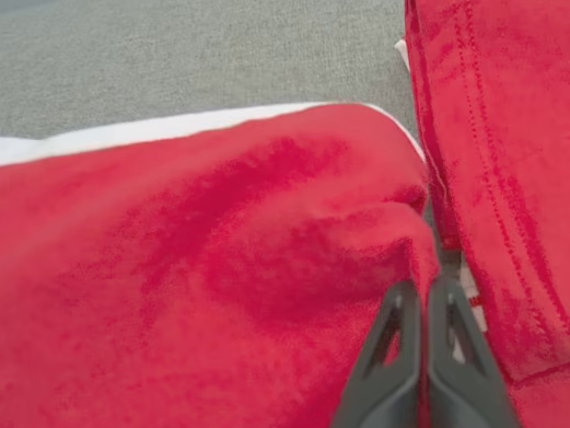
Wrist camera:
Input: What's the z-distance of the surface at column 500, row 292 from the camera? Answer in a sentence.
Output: It's about 12.6 cm away.
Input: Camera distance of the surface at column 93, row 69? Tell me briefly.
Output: About 28.5 cm from the camera.
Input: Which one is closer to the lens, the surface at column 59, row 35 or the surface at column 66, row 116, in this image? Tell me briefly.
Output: The surface at column 66, row 116, it seems.
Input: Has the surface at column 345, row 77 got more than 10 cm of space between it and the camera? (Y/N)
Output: Y
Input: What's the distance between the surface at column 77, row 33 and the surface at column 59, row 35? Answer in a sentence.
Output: They're about 1.0 cm apart.
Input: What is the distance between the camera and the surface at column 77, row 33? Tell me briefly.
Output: 31.7 cm from the camera.
